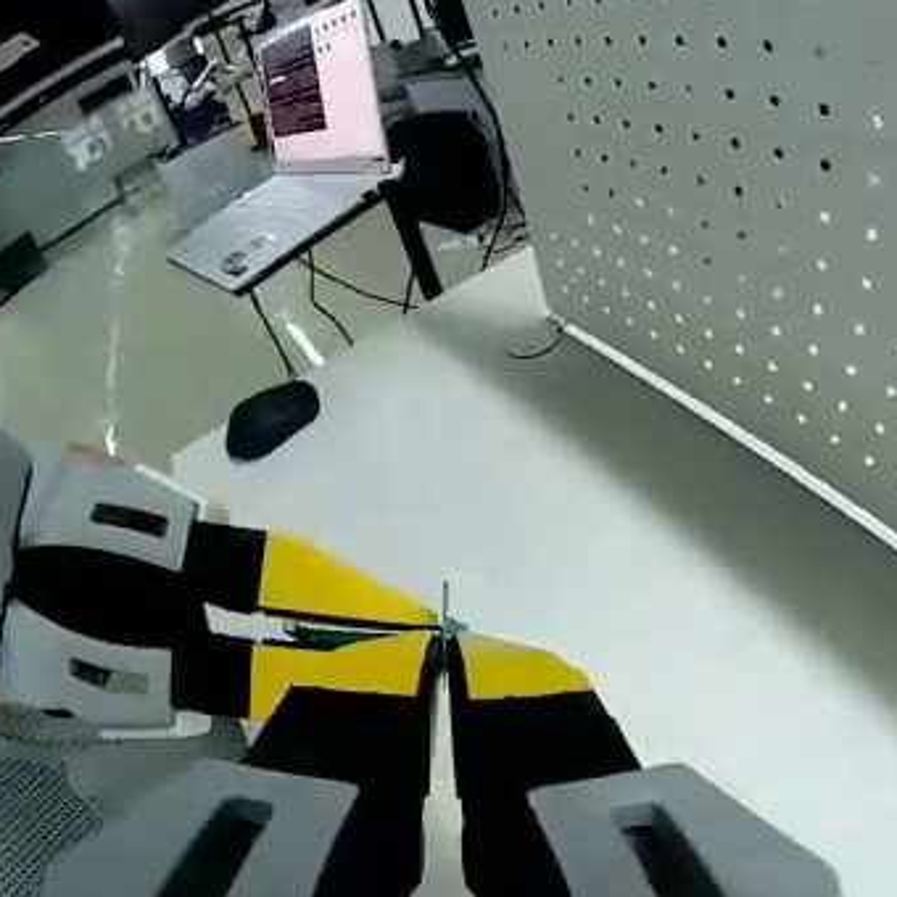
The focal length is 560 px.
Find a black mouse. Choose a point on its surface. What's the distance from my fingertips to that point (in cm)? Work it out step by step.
Where the fingertips would meet: at (477, 598), depth ≈ 12.8 cm
Black mouse: at (267, 420), depth ≈ 49.3 cm
Ahead = object depth − fingertip depth = 49.3 − 12.8 = 36.5 cm
Right of the fingertips ≈ -16.0 cm
Down from the fingertips ≈ -1.0 cm
Straight-line distance = √(ahead² + right² + down²) = √(36.5² + (-16.0)² + (-1.0)²) = 39.9 cm
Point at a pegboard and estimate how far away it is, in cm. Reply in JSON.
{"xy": [882, 170], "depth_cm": 16.1}
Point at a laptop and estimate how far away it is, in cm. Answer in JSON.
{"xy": [331, 159], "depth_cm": 73.6}
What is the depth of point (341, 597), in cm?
13.0
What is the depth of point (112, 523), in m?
0.13
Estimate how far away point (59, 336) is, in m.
3.90
